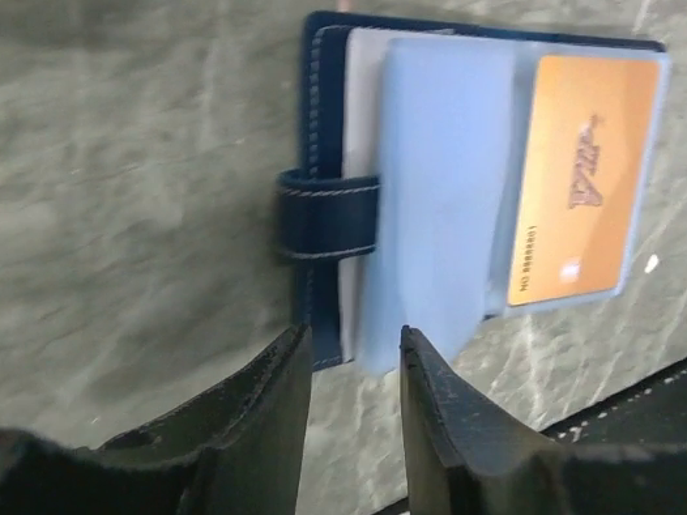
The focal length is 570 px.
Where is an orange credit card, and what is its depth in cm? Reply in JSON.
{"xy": [593, 90], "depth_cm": 18.7}
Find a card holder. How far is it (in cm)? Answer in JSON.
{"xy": [413, 178], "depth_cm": 15.7}
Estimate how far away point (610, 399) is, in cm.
30.7
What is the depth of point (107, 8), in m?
0.123
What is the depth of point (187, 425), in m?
0.082
